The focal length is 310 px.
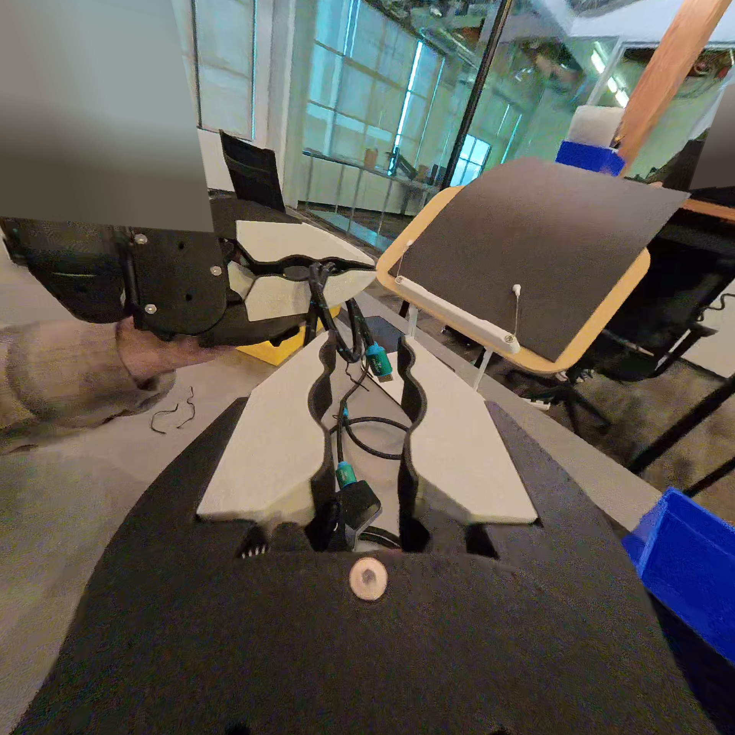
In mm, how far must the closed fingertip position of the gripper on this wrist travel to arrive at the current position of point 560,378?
2420

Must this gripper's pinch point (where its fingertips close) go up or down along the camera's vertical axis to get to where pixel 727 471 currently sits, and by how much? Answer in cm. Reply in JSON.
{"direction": "down", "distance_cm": 39.7}

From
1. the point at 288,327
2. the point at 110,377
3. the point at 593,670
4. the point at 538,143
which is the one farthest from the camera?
the point at 538,143

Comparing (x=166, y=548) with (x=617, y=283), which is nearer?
(x=166, y=548)

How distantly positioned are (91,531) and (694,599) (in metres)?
0.63

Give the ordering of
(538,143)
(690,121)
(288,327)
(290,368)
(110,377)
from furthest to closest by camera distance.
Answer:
(538,143) > (690,121) > (110,377) > (288,327) > (290,368)

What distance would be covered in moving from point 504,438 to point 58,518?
384 millimetres

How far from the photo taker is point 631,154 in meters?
1.98

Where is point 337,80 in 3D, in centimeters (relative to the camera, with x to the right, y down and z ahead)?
(-45.5, -440.4, 472.7)

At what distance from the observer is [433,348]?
71.9 centimetres

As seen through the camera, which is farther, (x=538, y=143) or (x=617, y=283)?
(x=538, y=143)

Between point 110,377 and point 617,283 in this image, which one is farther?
point 617,283

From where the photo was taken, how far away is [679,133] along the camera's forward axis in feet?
9.16

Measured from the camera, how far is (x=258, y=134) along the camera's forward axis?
4605 mm

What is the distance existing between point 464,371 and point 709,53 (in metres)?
4.24

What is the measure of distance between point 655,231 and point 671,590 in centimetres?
45.1

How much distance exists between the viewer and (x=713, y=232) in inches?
44.86

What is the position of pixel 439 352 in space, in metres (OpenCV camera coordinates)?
(0.166, -0.035, 0.710)

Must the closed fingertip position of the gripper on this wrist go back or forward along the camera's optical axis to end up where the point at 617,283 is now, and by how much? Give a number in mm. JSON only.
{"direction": "forward", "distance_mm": 249}

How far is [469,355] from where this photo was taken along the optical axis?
2356 mm

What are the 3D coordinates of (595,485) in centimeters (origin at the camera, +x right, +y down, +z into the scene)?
(35.5, 18.3, 47.9)

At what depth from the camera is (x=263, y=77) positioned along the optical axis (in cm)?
426.9

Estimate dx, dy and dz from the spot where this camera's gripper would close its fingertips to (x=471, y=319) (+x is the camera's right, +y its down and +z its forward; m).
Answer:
(0.141, -0.050, 0.266)

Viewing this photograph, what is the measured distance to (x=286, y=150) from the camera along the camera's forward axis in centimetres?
470.2

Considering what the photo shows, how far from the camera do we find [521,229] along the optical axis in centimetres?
48.0

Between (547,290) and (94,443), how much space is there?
23.01 inches

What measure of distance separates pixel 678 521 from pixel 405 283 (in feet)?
1.43
